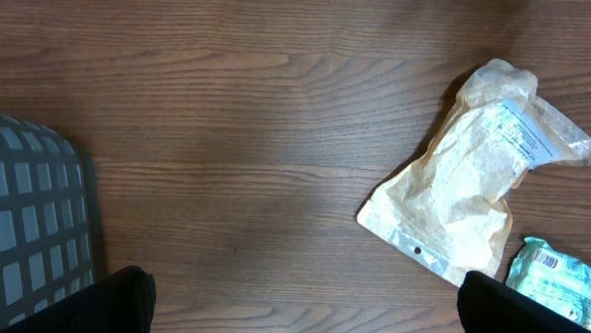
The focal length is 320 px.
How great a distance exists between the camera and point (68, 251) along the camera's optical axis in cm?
28.3

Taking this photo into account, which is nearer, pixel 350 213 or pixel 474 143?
pixel 474 143

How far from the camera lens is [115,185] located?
1.199 ft

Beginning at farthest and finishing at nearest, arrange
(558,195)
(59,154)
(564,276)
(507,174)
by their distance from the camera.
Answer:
(558,195) → (564,276) → (507,174) → (59,154)

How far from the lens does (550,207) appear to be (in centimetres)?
36.2

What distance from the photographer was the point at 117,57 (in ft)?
1.194

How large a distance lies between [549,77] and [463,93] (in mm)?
127

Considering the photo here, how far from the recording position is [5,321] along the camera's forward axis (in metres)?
0.208

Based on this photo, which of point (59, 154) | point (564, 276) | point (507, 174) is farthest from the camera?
point (564, 276)

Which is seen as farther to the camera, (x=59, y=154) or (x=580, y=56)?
(x=580, y=56)

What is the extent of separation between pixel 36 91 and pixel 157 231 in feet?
0.675

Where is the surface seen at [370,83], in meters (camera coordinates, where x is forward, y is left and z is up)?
(0.362, -0.085, 0.093)

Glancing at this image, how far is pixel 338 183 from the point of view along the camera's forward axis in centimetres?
36.3

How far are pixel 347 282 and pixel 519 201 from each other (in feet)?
0.723

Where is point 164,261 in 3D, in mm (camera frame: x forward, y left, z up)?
(366, 148, -108)

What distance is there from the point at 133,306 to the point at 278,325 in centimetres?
31.4

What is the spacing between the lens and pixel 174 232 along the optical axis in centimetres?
36.5

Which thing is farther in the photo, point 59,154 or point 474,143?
point 474,143

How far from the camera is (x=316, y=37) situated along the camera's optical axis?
0.362 metres

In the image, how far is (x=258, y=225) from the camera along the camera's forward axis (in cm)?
36.5

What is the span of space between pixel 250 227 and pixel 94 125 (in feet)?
0.684

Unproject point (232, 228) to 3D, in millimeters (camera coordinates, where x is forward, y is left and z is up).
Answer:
(365, 70, -70)
